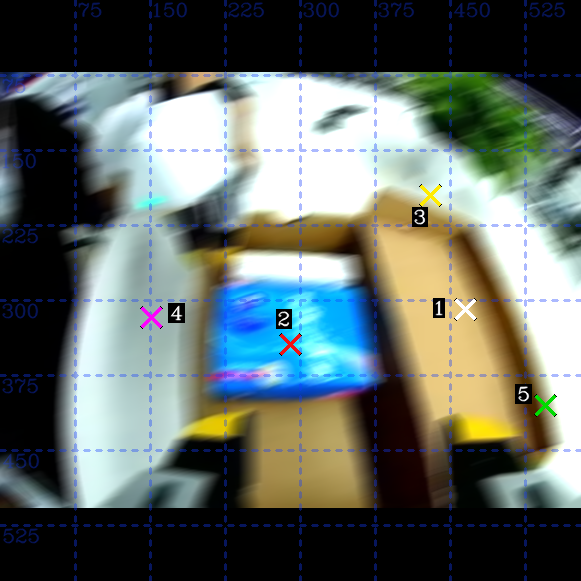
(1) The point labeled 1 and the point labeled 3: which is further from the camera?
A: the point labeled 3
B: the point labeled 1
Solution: A
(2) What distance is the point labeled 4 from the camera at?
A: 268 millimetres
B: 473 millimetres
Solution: A
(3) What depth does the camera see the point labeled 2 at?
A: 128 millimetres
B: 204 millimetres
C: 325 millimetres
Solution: B
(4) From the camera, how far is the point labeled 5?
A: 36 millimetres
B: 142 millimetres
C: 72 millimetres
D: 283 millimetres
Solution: B
